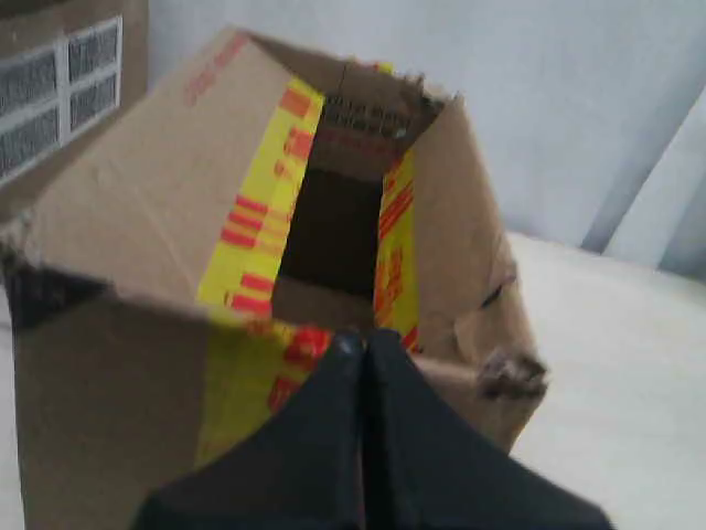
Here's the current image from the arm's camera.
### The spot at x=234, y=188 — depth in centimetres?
26.4 cm.

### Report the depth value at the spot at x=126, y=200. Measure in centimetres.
Roughly 20.7 cm from the viewpoint.

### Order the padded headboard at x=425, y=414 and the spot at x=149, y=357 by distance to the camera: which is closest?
I don't see any padded headboard in this image.

